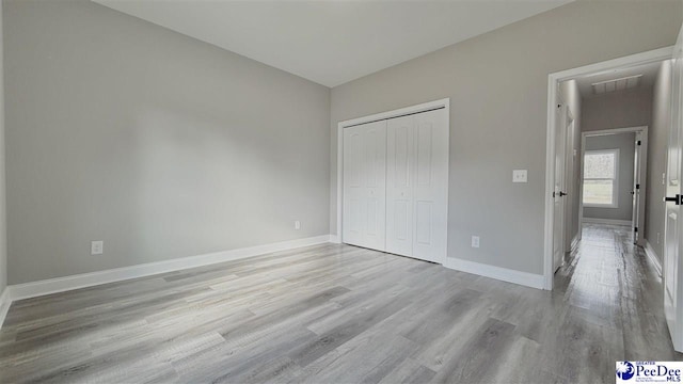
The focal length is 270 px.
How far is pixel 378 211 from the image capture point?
4258mm

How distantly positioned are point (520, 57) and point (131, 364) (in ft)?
13.3

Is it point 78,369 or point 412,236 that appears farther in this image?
point 412,236

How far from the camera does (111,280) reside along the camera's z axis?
276 centimetres

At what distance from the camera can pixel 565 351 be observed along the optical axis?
1.68 meters

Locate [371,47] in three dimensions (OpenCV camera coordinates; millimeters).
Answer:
(379, -1802, 3412)

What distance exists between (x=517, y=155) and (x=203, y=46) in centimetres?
381

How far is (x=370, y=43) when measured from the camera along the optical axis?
331 cm

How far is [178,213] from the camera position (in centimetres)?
318

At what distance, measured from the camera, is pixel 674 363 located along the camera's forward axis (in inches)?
60.8

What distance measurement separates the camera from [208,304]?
2309 millimetres

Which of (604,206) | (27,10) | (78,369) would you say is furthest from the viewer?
(604,206)

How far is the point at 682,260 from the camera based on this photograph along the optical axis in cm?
162

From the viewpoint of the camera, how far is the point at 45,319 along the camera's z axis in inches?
79.5

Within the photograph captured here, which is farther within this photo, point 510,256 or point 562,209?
point 562,209

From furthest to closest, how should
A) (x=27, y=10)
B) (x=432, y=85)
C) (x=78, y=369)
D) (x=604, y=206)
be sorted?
1. (x=604, y=206)
2. (x=432, y=85)
3. (x=27, y=10)
4. (x=78, y=369)

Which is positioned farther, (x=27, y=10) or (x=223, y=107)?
(x=223, y=107)

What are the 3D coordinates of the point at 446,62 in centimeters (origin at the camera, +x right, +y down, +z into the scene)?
(129, -159, 336)

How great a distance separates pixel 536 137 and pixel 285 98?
329cm

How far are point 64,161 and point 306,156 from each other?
2841 millimetres

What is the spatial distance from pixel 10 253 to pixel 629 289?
5630 mm

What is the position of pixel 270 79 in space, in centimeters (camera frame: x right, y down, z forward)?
(-104, -164, 400)

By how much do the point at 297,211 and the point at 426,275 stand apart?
7.31 ft
